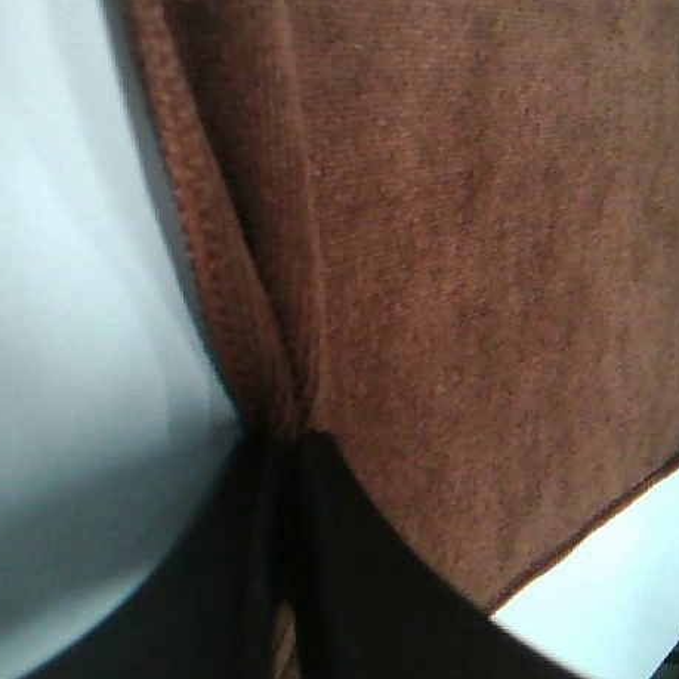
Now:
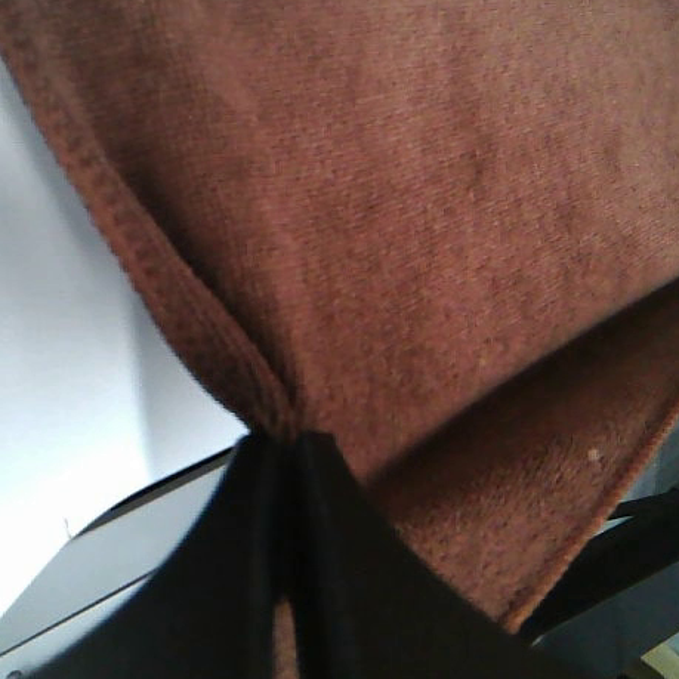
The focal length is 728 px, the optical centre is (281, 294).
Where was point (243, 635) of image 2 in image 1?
on the gripper
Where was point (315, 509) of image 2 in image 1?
on the gripper
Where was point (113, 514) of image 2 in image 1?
out of view
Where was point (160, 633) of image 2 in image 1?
on the gripper
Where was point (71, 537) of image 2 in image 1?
out of view
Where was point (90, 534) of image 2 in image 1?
out of view
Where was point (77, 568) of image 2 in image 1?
out of view
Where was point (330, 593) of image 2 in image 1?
on the gripper
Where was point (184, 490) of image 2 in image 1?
out of view
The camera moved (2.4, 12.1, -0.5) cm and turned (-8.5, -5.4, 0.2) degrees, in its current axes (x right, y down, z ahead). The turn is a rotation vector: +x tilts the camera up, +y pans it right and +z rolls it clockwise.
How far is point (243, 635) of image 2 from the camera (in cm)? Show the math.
Same point in image 1: it moves with the camera, so can't triangulate
Depth ≈ 6.5 cm
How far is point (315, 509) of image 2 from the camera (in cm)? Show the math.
Same point in image 1: it moves with the camera, so can't triangulate
Depth ≈ 9.1 cm
